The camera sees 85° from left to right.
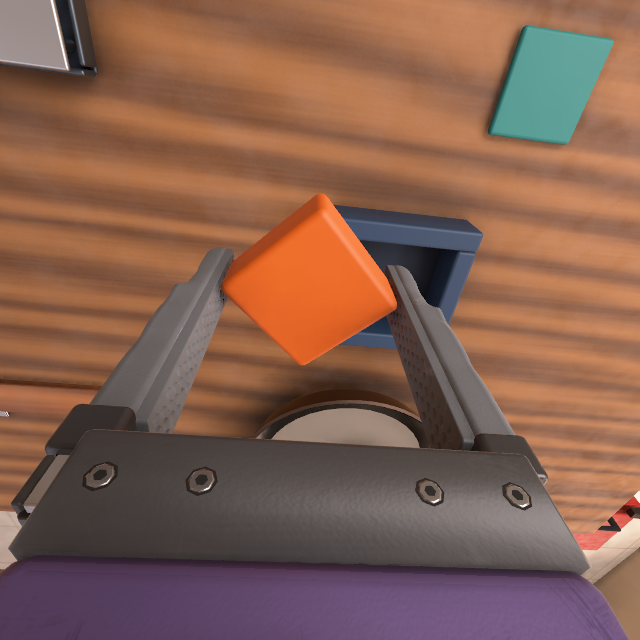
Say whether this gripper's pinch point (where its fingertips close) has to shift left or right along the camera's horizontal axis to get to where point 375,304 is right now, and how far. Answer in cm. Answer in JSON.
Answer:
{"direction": "right", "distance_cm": 2.6}

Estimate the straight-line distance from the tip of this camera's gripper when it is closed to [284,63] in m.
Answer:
0.195

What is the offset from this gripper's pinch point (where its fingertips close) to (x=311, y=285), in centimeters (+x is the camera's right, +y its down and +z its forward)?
(0.2, 1.0, -3.8)

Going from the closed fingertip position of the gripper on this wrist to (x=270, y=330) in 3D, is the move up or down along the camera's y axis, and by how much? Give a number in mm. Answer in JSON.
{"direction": "down", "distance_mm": 27}

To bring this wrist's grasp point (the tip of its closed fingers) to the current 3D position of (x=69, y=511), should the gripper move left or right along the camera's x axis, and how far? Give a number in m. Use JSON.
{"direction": "left", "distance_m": 0.030}

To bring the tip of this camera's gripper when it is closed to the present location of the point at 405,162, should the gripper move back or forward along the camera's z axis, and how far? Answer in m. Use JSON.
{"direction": "forward", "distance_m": 0.133}

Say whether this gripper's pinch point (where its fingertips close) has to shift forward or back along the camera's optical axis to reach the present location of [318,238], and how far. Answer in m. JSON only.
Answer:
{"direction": "back", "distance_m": 0.048}

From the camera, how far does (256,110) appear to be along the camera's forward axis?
0.277 meters

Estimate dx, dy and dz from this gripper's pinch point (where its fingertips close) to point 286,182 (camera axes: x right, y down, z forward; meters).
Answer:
(-0.025, -0.098, 0.140)

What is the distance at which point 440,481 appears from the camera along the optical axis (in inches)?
2.34

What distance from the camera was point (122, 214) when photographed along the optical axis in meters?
0.319

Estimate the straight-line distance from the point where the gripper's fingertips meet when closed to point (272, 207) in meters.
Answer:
0.176

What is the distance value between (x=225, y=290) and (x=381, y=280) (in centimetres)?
5.9

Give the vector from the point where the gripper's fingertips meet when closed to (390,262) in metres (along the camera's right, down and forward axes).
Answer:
(0.074, -0.034, 0.177)

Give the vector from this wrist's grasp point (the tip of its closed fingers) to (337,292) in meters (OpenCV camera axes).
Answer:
(0.011, 0.012, -0.036)

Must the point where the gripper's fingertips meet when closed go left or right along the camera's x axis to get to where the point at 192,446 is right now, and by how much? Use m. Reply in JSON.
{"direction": "left", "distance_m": 0.017}

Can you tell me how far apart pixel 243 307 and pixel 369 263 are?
0.050m

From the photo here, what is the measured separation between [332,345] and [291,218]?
0.173 ft

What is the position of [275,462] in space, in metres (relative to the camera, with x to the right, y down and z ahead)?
(-0.007, 0.024, 0.059)

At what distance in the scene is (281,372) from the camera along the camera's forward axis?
427 millimetres
